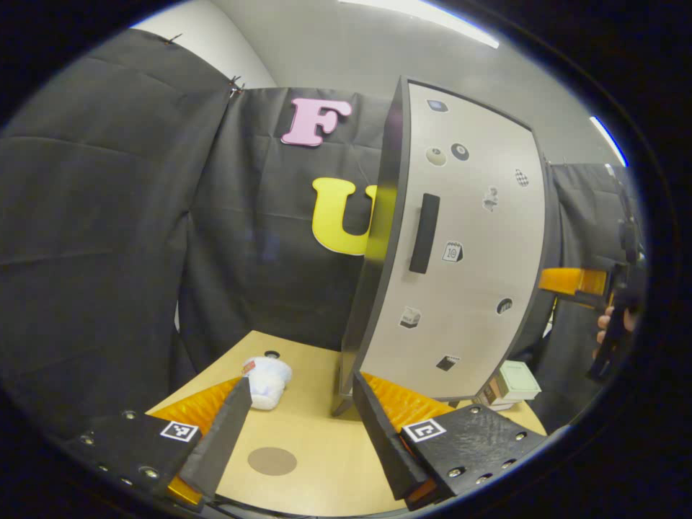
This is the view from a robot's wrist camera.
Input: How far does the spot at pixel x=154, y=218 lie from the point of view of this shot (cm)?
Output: 62.6 centimetres
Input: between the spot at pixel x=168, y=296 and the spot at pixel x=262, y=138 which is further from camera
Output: the spot at pixel x=262, y=138
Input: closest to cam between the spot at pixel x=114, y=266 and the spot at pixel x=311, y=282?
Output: the spot at pixel x=114, y=266
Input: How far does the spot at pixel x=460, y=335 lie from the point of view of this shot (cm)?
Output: 42.2 centimetres
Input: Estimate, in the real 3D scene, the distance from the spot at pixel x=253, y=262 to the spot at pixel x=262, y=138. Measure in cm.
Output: 64.4 centimetres
